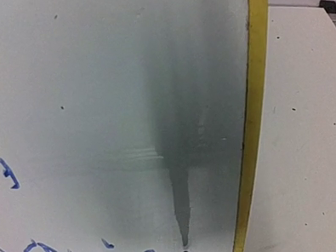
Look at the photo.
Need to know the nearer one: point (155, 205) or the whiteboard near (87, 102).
the whiteboard near (87, 102)
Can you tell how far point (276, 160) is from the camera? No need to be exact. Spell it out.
twenty-six centimetres
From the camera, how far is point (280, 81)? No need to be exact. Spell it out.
thirty-two centimetres
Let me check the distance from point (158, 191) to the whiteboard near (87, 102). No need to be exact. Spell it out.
five centimetres
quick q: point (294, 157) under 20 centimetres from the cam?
no
